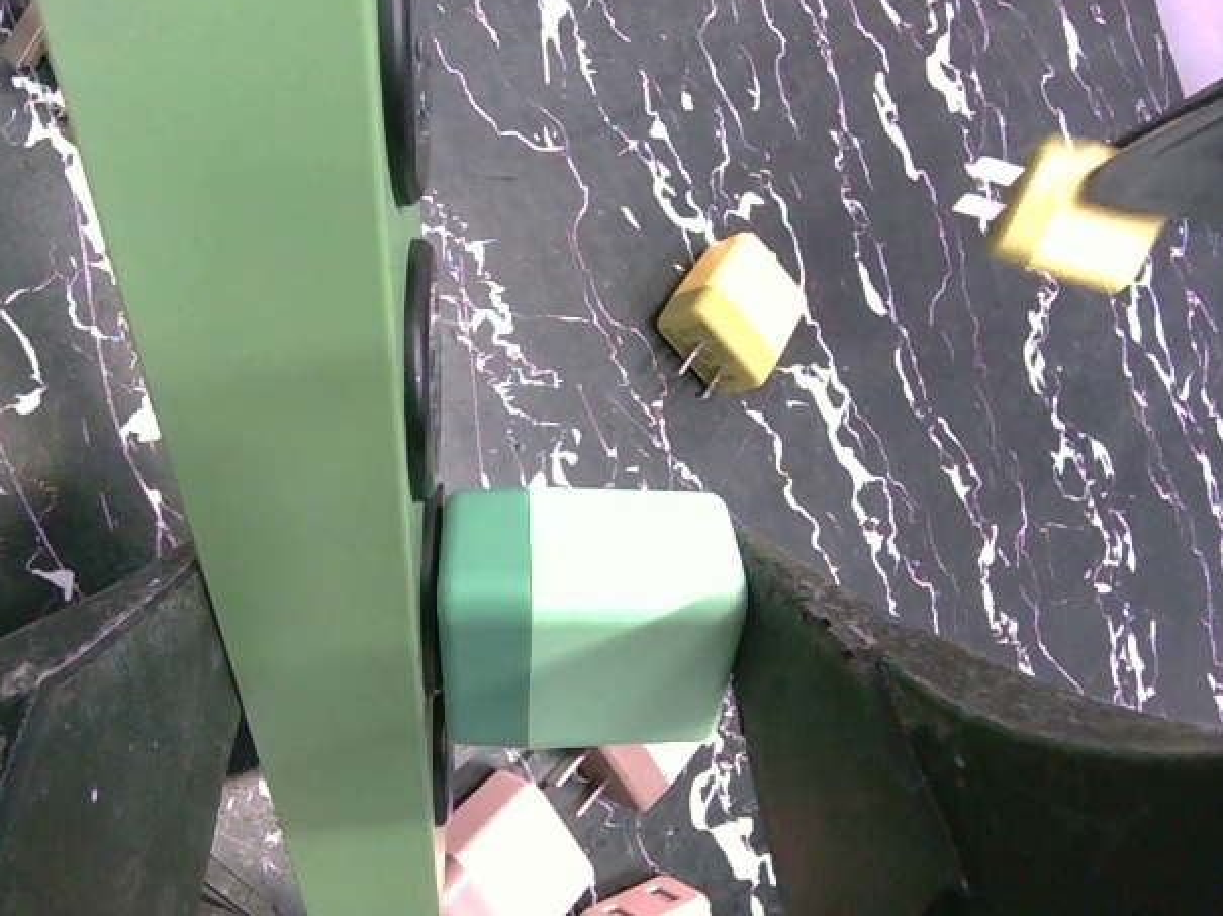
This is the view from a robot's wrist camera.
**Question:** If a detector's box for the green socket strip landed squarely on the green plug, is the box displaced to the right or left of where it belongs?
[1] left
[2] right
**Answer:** [2]

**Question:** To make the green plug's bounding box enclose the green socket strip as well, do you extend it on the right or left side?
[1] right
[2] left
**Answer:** [2]

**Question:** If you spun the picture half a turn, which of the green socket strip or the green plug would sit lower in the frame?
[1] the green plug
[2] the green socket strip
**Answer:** [2]

